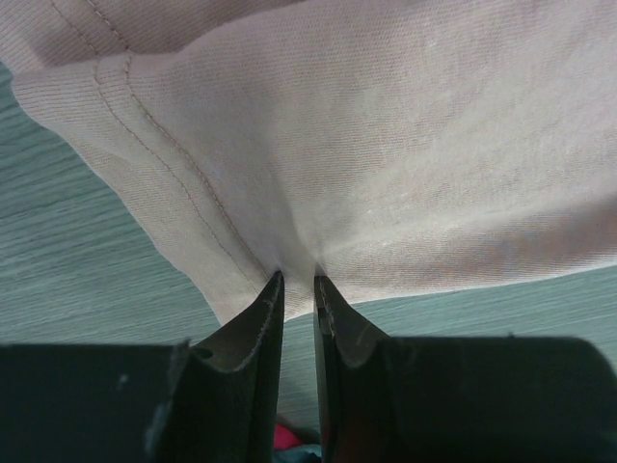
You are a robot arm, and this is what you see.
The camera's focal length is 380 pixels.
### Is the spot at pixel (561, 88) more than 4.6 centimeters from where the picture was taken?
Yes.

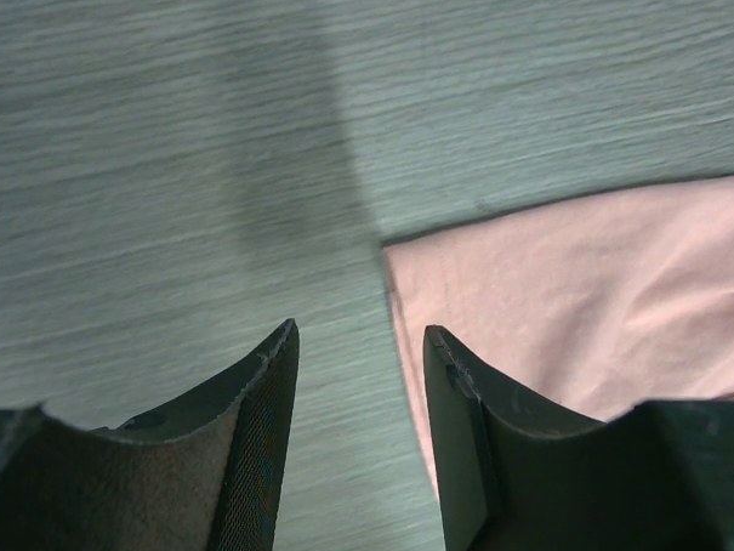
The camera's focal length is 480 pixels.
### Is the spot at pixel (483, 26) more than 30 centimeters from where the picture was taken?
No.

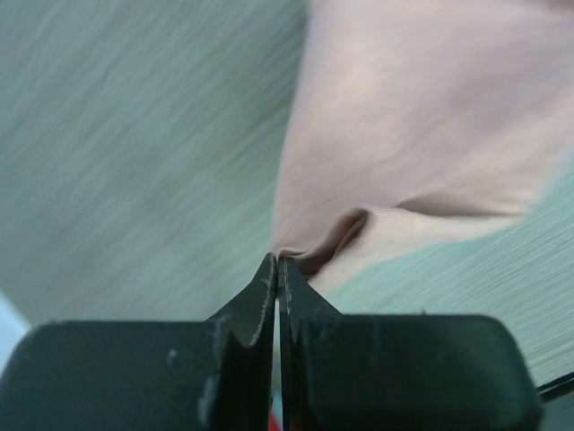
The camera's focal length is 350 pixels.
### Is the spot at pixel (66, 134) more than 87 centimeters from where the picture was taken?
No.

